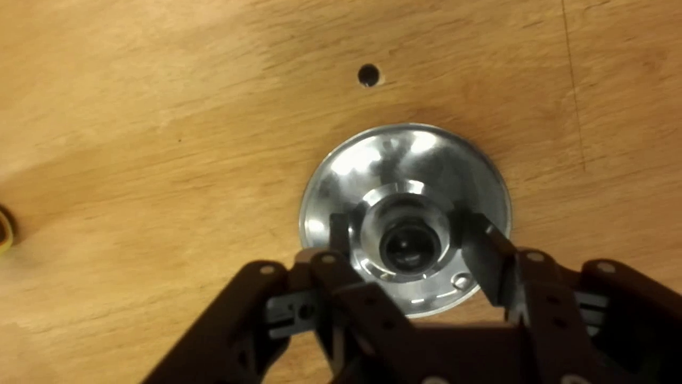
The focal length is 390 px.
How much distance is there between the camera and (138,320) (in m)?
0.216

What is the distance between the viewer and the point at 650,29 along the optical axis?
6.10 inches

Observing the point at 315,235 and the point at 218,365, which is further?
the point at 315,235

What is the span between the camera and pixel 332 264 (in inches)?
4.74

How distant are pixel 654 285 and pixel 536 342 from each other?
0.182 feet

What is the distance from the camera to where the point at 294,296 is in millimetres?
113

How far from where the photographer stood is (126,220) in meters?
0.197

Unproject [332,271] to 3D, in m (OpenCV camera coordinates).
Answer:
(-0.003, 0.023, 0.117)

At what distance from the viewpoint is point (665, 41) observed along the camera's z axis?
0.512ft

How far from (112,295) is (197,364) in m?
0.163

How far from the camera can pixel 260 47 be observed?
167 millimetres

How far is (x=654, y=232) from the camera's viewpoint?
0.180 meters

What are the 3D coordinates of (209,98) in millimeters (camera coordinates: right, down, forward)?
(-60, -43, 175)

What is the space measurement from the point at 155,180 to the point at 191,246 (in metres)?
0.037

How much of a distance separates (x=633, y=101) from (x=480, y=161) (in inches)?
2.65

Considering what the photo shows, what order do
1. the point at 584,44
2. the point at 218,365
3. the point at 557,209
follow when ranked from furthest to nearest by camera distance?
the point at 557,209 → the point at 584,44 → the point at 218,365

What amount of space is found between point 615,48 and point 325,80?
0.118m

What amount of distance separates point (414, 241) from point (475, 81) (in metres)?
0.072

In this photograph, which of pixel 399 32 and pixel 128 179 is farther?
pixel 128 179

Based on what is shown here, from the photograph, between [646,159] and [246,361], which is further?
[646,159]

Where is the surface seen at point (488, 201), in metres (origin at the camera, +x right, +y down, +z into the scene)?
(0.064, 0.003, 0.171)

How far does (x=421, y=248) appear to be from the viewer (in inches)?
6.31

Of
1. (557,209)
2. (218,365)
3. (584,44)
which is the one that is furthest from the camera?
(557,209)
